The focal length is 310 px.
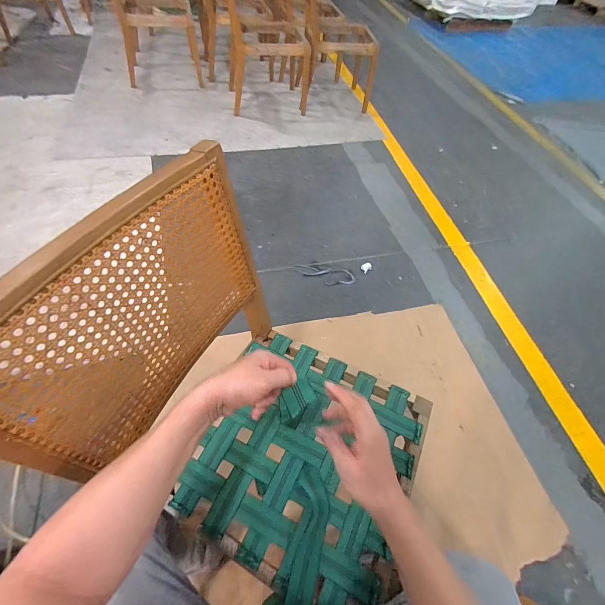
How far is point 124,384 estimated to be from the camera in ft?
1.402

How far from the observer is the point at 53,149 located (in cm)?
186.1

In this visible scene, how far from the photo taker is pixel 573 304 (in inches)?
58.48

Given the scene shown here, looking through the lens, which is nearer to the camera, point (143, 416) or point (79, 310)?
point (79, 310)

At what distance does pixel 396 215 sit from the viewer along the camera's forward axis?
5.782 feet

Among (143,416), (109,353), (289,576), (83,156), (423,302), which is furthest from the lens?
(83,156)

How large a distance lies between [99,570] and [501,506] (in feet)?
3.828

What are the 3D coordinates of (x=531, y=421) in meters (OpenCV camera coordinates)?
(0.865, 0.447, 1.185)

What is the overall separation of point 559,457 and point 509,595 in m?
0.849

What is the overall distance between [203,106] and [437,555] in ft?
9.352

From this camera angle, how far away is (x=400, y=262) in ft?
5.178

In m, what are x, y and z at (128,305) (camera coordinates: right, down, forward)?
(-0.225, 0.004, 0.399)

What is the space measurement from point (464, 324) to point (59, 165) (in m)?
2.377

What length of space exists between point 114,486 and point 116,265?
24.1cm

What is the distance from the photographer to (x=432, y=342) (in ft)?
4.301

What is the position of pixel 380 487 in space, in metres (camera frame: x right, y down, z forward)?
(0.098, 0.232, 0.395)

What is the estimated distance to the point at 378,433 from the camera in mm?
414

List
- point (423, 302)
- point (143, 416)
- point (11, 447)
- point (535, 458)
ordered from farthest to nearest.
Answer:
point (423, 302) > point (535, 458) > point (143, 416) > point (11, 447)

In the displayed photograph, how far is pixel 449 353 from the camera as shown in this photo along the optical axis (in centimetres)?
128.0

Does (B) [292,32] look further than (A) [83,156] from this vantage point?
Yes

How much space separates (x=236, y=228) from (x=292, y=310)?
32.38 inches

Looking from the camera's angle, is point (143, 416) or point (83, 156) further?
point (83, 156)

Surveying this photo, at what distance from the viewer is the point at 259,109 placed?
7.557 ft
